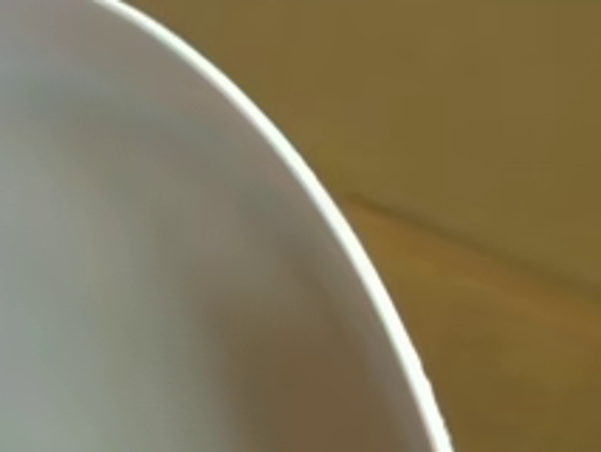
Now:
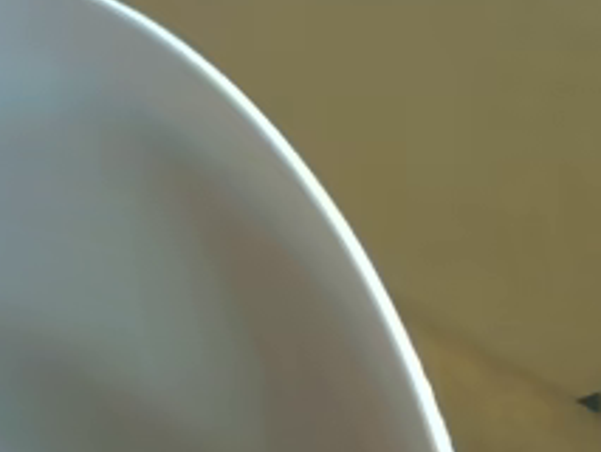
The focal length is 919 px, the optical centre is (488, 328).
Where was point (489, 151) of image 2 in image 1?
[581, 97]
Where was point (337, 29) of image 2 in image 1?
out of view
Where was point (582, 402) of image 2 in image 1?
out of view
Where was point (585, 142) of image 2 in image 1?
out of view
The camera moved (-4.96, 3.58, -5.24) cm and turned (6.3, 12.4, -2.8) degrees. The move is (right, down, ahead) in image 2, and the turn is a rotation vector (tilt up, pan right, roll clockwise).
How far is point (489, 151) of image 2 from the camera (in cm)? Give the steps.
Match in image 1: (581, 97)
Lens distortion: small
Corrected for the turn = (581, 97) rotated by (-6.3, -12.4, 2.8) degrees = (390, 202)
Shift in x = 390 - 489 = -99 px
Pixels from centre = 390 - 488 = -98 px
Depth = (focal length * move right - pixels from centre * move ahead) / shift = (919 * (-4.96) - (-98) * (-5.24)) / (-99) = (-4558.24 - 513.52) / (-99) = -5071.76 / (-99) = 51.2 cm
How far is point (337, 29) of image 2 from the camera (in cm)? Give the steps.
Match in image 1: out of view, so can't triangulate
Depth by eye ~ 41.3 cm
